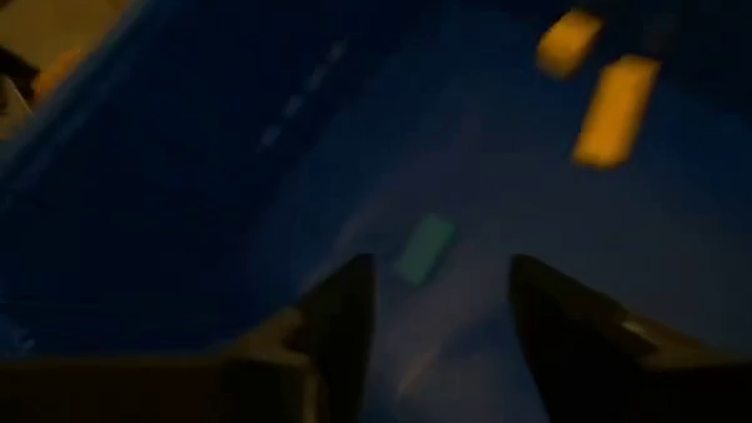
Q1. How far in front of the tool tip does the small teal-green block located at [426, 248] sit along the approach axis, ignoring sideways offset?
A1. around 209 mm

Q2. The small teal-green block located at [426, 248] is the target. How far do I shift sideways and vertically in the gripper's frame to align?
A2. 8 mm to the right / 103 mm down

